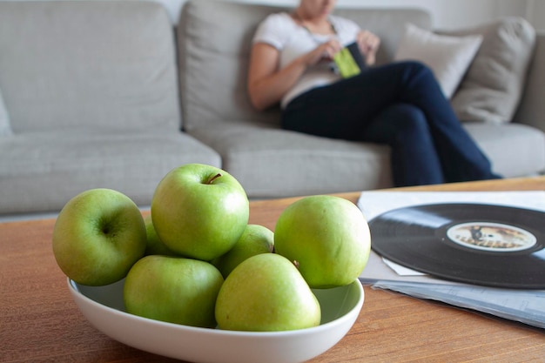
The actual distance between the dark blue jeans near x=395, y=124 and the sofa cushion near x=297, y=162 is close to 36 cm.
Looking through the camera, the throw pillow near x=495, y=71 is about 335 cm away.
From the throw pillow near x=495, y=71 to the woman's white t-shirt near x=301, y=45 it is 72 cm.
